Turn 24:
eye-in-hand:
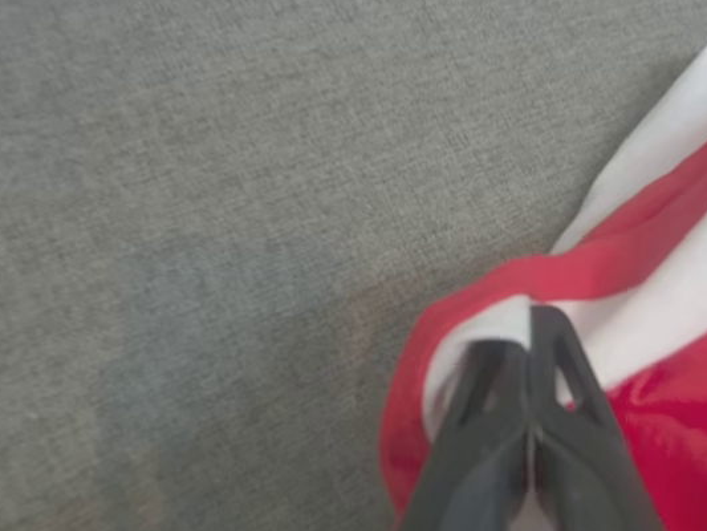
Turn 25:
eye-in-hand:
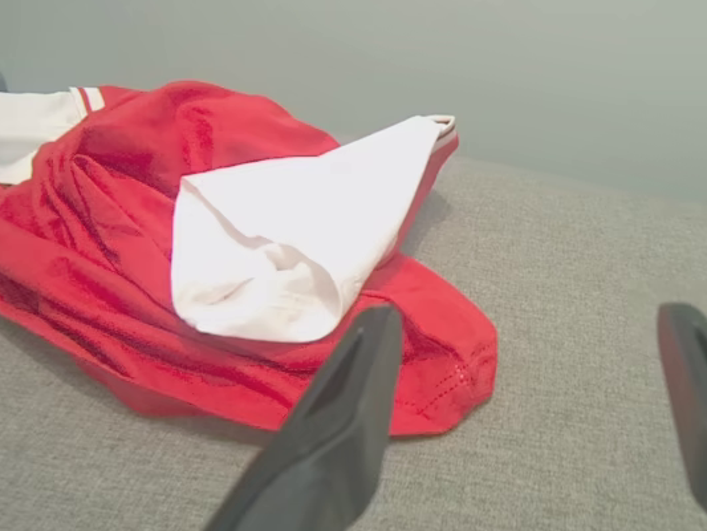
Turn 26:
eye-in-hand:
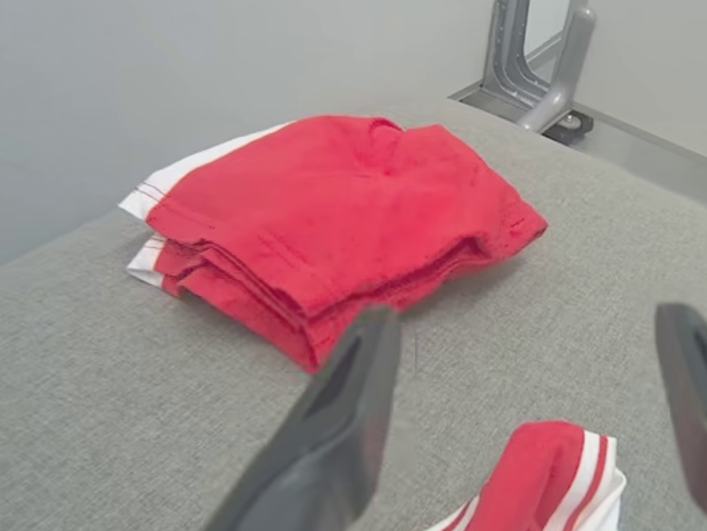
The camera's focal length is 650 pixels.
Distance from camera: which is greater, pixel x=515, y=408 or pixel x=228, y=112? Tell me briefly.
Pixel x=228, y=112, I'd say.

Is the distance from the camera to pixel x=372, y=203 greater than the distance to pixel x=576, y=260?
no

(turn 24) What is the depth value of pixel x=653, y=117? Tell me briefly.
Estimated at 153 millimetres.

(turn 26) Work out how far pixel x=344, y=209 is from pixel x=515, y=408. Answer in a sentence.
The distance is about 124 millimetres.

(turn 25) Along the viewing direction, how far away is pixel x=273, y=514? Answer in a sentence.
It's about 75 millimetres away.

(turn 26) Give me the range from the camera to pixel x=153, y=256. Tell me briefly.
Roughly 369 millimetres.

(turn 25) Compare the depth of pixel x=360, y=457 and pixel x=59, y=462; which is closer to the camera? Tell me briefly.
Going with pixel x=360, y=457.

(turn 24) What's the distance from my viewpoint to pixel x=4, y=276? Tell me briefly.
About 125 millimetres.

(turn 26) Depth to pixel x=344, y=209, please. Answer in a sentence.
I'd say 325 millimetres.

